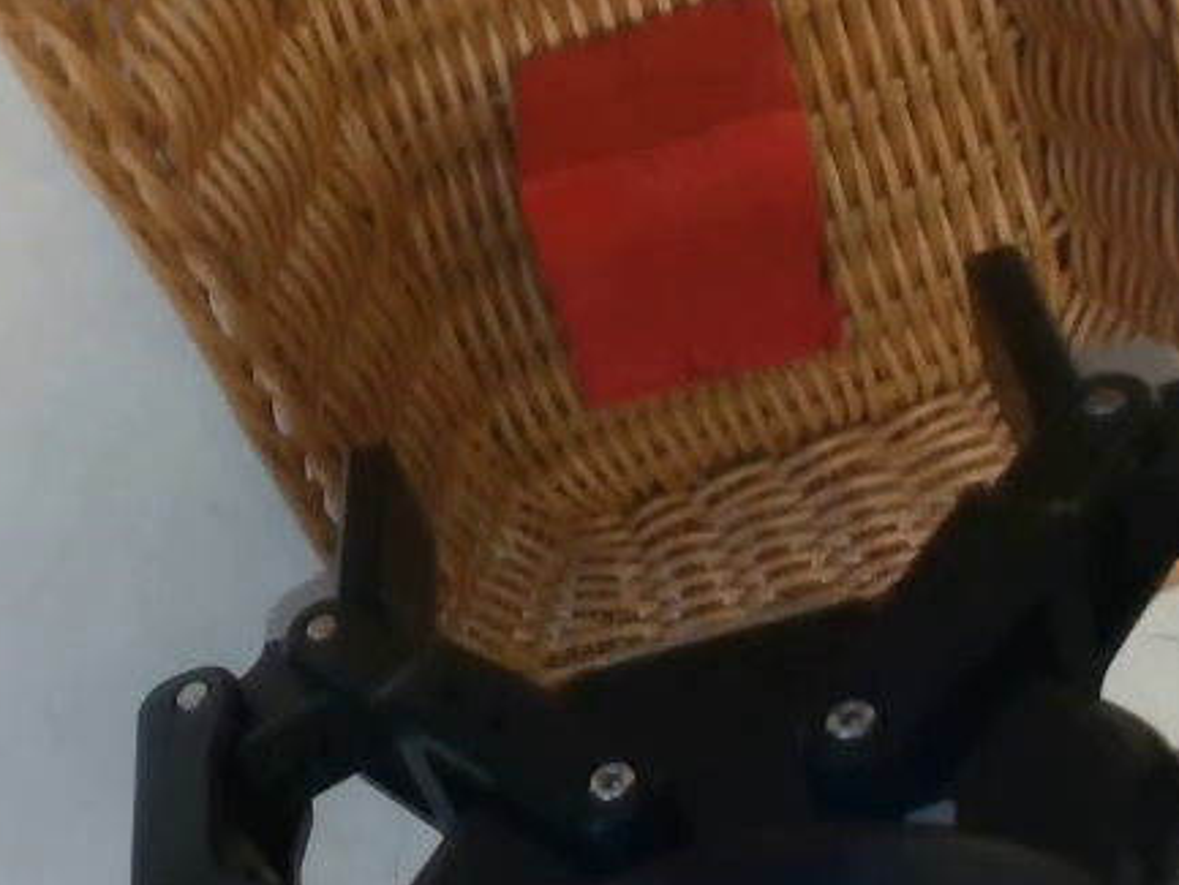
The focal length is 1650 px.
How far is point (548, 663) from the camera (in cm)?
38.4
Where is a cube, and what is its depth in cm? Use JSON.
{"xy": [673, 211], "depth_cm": 28.1}
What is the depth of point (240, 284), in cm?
30.6
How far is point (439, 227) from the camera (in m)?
0.35
